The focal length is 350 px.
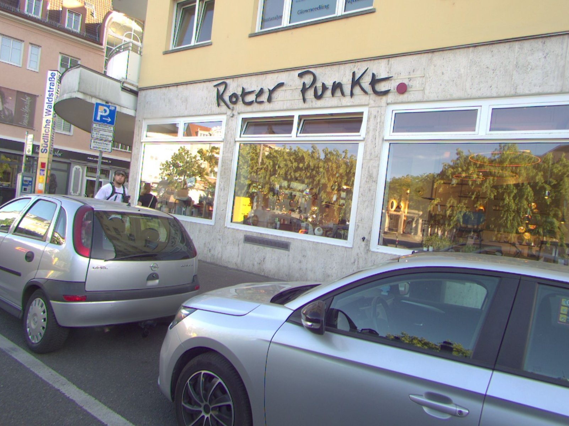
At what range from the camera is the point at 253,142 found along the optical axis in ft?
26.5

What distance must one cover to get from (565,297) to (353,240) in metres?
5.07

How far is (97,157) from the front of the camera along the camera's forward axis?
2576 centimetres

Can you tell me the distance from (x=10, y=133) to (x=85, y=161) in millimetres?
4152

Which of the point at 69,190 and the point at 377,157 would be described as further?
the point at 69,190

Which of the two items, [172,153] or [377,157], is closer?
[377,157]

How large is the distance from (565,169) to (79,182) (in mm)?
27107

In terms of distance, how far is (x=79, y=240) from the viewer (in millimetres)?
3342

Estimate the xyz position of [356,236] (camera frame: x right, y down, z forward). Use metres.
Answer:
(1.35, 0.42, 6.48)

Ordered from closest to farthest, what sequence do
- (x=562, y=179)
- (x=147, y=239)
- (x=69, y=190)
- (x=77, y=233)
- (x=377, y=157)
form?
1. (x=77, y=233)
2. (x=147, y=239)
3. (x=377, y=157)
4. (x=562, y=179)
5. (x=69, y=190)

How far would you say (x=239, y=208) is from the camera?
863cm

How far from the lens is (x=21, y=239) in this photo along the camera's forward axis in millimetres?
3729

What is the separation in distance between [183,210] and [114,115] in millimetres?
2879

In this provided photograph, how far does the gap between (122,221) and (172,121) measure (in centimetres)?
670

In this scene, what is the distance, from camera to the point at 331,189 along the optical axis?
12352mm

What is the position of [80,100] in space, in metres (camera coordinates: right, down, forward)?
(-5.24, -2.81, 9.56)

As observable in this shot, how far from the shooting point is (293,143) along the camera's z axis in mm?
7469

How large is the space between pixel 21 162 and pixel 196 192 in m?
20.6

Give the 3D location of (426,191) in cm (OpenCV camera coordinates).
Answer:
(454, -65, 1095)

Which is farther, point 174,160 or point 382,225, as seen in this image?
point 174,160

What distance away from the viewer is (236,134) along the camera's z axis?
8381mm

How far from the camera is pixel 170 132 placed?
11.3 metres

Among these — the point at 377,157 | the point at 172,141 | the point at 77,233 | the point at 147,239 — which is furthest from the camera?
the point at 172,141
